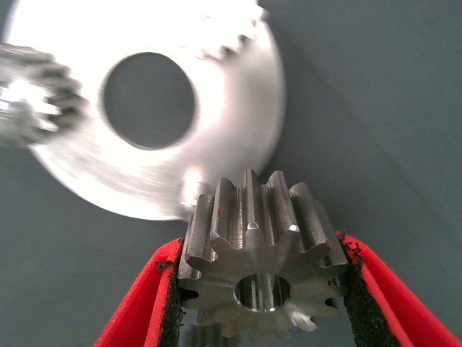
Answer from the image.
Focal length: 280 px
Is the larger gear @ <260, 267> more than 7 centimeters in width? No
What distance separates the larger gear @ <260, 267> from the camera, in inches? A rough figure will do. Somewhere near 3 inches.
